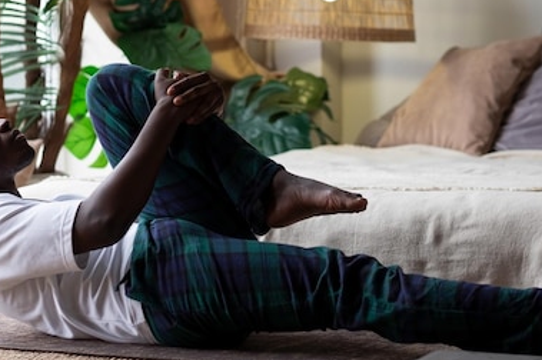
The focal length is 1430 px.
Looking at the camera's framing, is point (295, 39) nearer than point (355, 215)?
No

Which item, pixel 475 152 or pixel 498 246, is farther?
pixel 475 152

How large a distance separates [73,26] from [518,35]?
5.74ft

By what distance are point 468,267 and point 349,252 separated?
0.28 metres

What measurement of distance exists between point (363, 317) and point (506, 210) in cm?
68

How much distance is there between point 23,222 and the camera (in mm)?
2627

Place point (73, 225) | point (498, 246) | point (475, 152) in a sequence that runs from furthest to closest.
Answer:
point (475, 152)
point (498, 246)
point (73, 225)

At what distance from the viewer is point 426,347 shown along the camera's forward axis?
9.24ft

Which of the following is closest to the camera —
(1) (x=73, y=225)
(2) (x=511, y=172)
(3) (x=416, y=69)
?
(1) (x=73, y=225)

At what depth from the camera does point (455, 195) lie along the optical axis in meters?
3.19

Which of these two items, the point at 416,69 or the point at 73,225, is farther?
the point at 416,69

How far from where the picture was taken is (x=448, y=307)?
8.13ft

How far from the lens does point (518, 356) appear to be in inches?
91.9

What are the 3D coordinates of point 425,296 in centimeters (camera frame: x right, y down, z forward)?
(27, 20, 249)

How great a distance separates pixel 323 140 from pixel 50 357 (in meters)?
2.91

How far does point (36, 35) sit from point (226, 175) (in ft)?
8.15

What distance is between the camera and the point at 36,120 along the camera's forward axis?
16.5 ft

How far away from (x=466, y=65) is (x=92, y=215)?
9.21 feet

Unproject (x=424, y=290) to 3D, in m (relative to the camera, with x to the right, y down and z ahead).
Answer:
(0.27, 0.19, 2.49)

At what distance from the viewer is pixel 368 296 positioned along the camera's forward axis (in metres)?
2.52

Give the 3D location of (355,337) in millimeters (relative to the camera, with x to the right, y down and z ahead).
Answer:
(174, 326, 2943)

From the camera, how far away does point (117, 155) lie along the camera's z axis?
290 centimetres

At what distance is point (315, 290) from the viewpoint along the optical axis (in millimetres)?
2556
